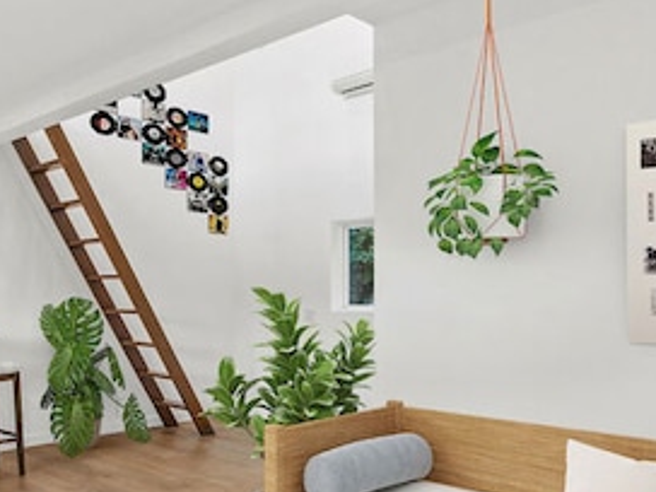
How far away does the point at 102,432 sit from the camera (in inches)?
227

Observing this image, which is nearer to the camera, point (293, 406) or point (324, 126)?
point (293, 406)

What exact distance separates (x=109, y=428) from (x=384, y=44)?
4078mm

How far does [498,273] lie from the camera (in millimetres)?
2988

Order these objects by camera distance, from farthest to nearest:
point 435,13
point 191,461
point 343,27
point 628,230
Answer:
point 343,27 → point 191,461 → point 435,13 → point 628,230

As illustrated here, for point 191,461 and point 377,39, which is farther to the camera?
point 191,461

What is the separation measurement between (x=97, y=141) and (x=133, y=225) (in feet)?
2.54

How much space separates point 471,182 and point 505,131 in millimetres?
406

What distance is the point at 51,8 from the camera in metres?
3.17

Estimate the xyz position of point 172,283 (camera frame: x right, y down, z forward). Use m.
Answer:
(-1.46, 0.36, 6.45)

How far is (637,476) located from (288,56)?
536 centimetres

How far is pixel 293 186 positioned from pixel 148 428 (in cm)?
254

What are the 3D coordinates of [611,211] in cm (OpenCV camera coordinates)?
(101, -11, 275)

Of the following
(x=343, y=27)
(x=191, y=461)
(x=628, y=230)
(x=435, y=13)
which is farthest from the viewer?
(x=343, y=27)

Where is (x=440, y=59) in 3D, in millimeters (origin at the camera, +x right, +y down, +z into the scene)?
(457, -783, 3210)

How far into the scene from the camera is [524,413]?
9.46 ft

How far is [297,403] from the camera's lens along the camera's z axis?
9.32 ft

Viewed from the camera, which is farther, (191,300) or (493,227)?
(191,300)

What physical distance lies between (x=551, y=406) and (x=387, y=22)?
1801mm

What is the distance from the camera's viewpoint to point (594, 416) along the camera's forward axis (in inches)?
107

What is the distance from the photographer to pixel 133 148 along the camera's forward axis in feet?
20.3

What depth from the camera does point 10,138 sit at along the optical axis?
483 cm

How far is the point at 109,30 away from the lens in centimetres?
346
